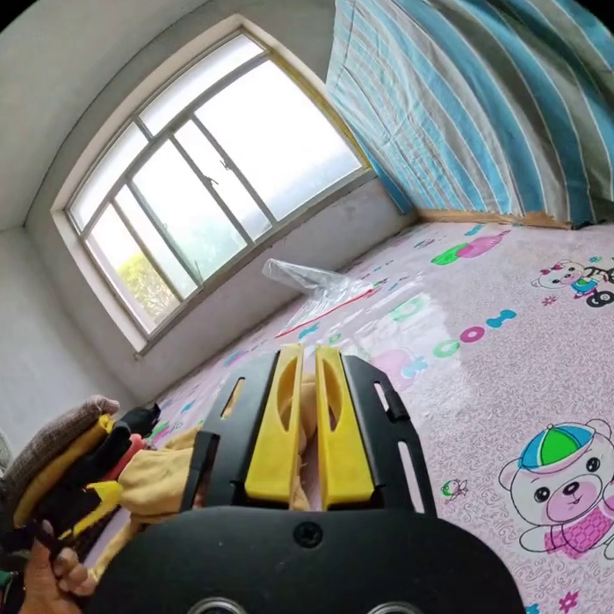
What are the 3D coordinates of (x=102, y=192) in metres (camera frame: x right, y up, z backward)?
(-2.561, 1.554, -2.314)

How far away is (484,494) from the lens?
0.17 metres

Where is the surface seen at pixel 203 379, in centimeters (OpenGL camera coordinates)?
(-77.6, -52.6, -166.8)

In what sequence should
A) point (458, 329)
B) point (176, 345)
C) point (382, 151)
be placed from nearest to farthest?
point (458, 329) < point (382, 151) < point (176, 345)

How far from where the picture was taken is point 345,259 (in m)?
2.11

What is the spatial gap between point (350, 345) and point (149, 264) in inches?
111.01

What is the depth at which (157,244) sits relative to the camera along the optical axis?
2.51m

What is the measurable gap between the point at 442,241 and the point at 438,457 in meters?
1.10

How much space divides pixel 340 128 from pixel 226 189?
1.25 meters

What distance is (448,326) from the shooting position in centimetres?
49.1

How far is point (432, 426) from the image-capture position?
0.993 ft

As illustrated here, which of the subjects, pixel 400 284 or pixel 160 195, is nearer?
pixel 400 284

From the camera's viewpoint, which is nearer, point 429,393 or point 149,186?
point 429,393

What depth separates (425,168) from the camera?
1088 mm

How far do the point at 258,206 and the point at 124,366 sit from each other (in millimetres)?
2646

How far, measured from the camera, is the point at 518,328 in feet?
1.12

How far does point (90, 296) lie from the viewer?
97.40 inches

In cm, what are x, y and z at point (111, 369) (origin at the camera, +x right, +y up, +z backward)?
(-274.4, -78.3, -270.8)

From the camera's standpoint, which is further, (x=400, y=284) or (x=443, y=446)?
(x=400, y=284)

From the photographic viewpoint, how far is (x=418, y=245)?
1271 mm

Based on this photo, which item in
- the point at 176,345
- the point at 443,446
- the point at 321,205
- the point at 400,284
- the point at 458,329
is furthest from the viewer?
the point at 176,345

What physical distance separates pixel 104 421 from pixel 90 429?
6.9 centimetres

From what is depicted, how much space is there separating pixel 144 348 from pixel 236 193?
2.07 metres
